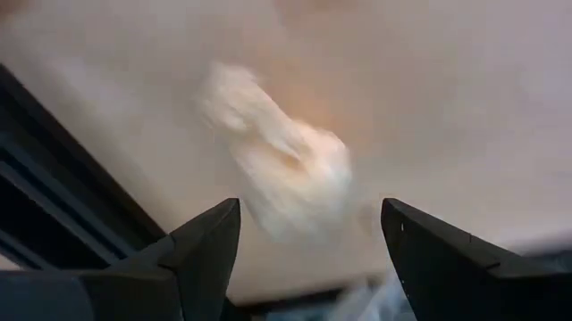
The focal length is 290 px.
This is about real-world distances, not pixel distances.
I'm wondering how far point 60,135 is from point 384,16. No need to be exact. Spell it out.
one hundred forty-four millimetres
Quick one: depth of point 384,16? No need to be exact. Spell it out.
ninety-five millimetres
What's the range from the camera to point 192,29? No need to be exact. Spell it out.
one hundred two millimetres
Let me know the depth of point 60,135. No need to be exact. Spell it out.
one hundred thirty millimetres
